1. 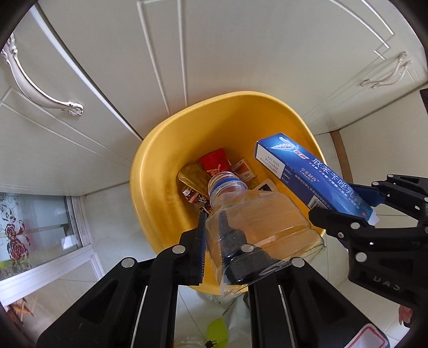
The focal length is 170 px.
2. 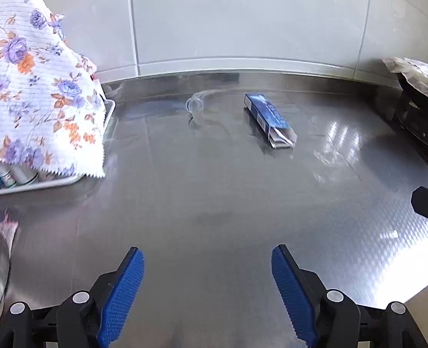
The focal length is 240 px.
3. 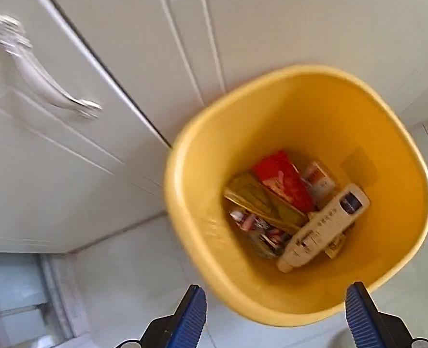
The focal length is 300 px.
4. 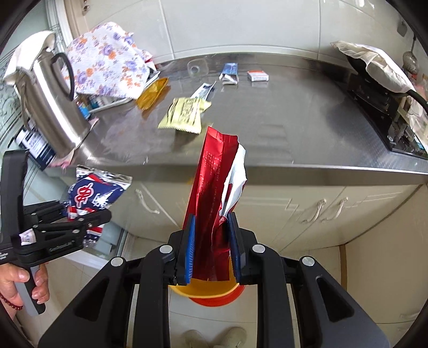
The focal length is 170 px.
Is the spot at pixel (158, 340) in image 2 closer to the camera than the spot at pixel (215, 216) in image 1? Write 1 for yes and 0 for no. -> 0
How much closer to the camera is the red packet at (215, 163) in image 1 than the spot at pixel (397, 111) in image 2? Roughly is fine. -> 17 cm
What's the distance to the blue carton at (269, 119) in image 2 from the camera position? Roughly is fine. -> 37 cm
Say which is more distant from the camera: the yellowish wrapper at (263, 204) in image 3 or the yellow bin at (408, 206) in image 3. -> the yellowish wrapper
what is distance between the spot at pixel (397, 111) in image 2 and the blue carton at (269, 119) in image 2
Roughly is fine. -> 48 cm
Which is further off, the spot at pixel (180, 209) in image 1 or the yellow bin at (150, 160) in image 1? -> the spot at pixel (180, 209) in image 1
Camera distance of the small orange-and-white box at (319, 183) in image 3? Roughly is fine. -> 42 cm
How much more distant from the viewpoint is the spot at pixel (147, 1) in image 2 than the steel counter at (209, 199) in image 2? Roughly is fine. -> 8 cm
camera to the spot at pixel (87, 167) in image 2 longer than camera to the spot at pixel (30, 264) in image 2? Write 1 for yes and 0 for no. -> 1
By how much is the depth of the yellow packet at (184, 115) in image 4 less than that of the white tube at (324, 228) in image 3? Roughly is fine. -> 13 cm
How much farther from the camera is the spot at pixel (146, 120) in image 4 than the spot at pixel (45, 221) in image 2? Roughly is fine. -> 9 cm
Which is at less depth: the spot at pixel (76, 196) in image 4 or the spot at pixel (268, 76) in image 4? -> the spot at pixel (76, 196) in image 4
